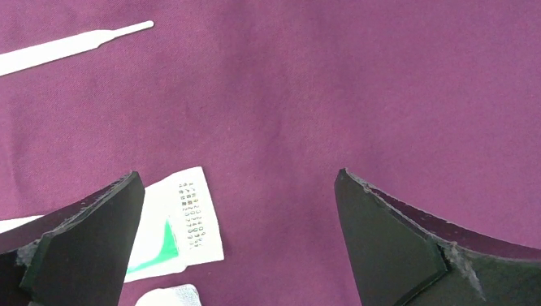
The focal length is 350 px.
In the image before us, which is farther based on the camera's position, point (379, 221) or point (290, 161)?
point (290, 161)

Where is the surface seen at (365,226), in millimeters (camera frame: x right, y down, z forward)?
(31, 24, 119)

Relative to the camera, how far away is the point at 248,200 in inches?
8.63

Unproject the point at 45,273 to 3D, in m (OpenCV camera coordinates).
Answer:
(-0.049, 0.026, 0.073)

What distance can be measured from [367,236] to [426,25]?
184 millimetres

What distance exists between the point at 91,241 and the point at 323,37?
0.18 metres

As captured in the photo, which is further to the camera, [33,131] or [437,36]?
[437,36]

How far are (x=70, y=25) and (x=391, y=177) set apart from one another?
22.0cm

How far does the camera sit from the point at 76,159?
0.19 m

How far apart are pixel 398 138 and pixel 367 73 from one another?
4.9cm

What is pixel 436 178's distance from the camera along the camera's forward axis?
25.4 cm

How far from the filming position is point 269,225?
224 mm

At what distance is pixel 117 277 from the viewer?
0.12 m

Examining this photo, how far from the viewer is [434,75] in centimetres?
24.7

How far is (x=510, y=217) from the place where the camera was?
27.3 centimetres

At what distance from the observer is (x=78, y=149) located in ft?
0.63

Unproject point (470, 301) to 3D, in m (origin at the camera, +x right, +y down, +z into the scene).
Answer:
(0.036, 0.027, 0.067)

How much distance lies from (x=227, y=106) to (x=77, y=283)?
14.0 centimetres

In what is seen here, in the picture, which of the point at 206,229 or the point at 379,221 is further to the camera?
the point at 206,229

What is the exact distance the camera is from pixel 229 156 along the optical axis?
214 mm

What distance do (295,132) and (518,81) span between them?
0.567ft

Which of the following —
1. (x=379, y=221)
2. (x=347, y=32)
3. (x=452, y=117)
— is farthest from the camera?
(x=452, y=117)

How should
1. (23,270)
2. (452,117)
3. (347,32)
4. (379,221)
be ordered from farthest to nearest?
(452,117)
(347,32)
(379,221)
(23,270)
